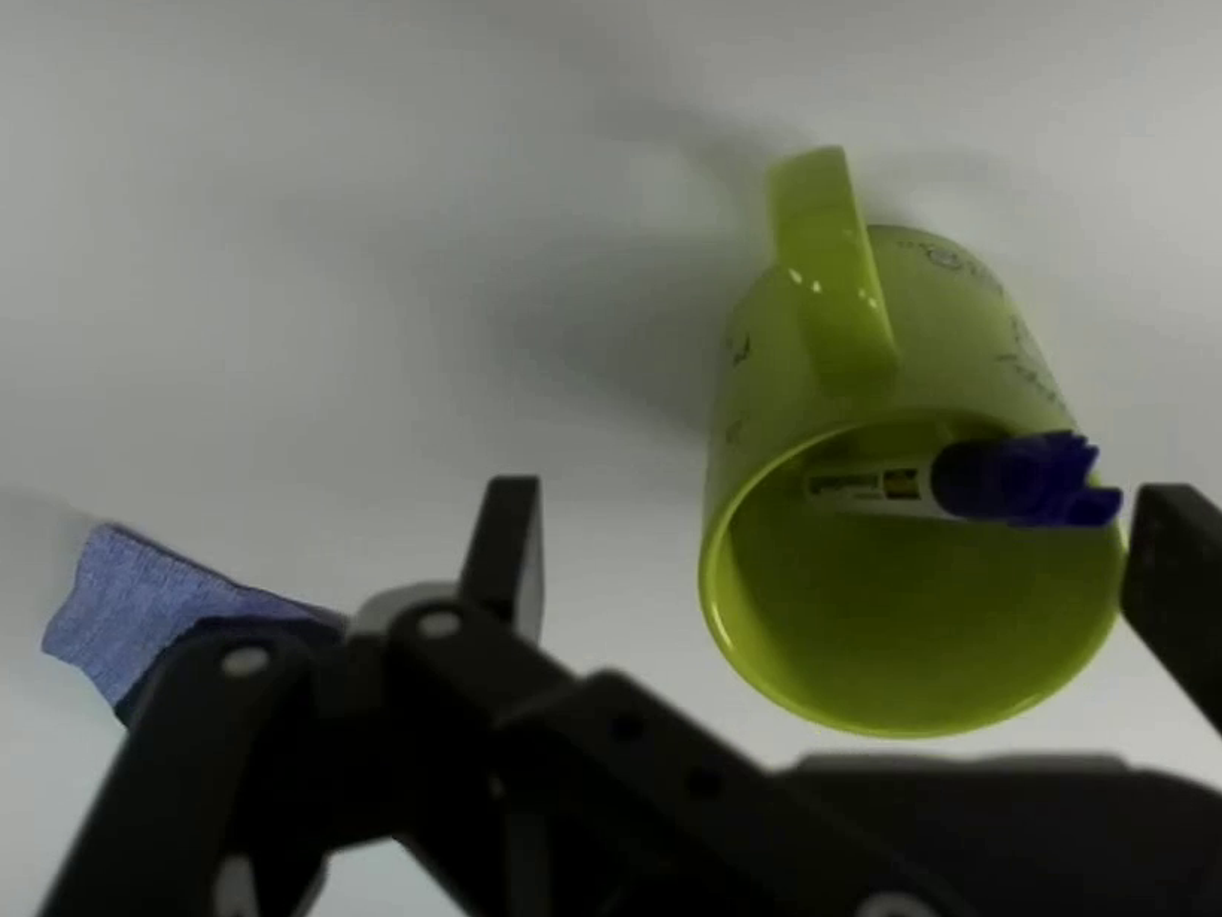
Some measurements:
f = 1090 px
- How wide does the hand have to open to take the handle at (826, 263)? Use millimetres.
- 16 millimetres.
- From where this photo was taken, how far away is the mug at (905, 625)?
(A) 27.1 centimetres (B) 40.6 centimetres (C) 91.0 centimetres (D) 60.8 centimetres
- A
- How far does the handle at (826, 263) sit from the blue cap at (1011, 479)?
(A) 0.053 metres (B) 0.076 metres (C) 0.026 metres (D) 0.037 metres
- A
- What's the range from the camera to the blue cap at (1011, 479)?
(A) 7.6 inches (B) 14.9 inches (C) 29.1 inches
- A
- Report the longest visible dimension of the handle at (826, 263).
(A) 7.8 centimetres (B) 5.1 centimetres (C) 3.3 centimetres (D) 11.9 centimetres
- B
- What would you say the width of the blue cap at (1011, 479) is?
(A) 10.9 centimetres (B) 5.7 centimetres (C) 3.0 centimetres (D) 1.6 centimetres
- D
